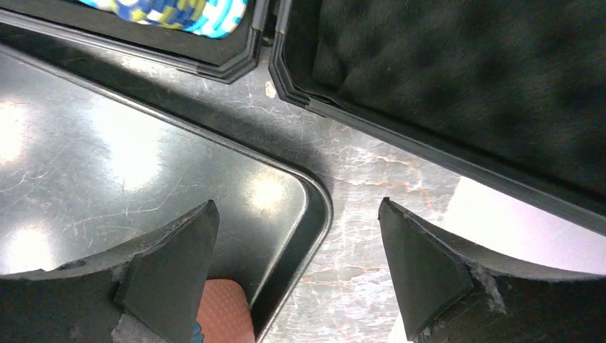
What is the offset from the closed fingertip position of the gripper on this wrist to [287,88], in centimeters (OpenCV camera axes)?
(-0.5, -5.4, -1.1)

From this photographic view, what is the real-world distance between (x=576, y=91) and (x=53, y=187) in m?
0.297

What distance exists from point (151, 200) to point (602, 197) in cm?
24.3

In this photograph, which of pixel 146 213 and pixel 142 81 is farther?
pixel 146 213

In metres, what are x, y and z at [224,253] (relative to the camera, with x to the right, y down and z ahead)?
(-0.062, 0.065, 0.249)

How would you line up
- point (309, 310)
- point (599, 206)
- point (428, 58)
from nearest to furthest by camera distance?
point (599, 206), point (428, 58), point (309, 310)

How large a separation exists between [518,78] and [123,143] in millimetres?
223

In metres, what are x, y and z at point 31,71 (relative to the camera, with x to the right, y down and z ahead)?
(-0.168, -0.063, 0.191)

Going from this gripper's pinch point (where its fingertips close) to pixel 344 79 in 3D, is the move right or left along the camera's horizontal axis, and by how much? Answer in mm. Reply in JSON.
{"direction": "right", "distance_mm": 20}

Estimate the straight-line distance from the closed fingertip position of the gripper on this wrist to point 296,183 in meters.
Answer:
0.077

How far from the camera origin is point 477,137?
0.352ft

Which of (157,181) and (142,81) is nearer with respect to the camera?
(142,81)

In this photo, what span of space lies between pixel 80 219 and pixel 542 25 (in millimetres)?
292

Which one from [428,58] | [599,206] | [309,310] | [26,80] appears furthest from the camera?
[309,310]

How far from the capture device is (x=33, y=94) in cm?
19.6

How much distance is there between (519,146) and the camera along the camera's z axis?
0.333 feet

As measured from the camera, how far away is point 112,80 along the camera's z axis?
7.64 inches

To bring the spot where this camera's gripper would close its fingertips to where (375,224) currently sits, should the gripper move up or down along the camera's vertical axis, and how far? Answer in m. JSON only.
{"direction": "down", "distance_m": 0.024}

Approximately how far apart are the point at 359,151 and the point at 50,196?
22.8cm

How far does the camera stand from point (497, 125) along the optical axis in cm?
10.4

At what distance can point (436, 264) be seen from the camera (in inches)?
3.48

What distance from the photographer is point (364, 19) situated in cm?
12.2

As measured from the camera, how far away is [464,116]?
109 millimetres

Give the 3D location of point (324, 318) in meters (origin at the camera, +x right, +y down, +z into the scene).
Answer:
(0.021, 0.133, 0.281)

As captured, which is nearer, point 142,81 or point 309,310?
point 142,81

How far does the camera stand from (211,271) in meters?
0.256

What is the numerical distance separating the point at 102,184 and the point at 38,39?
0.097 metres
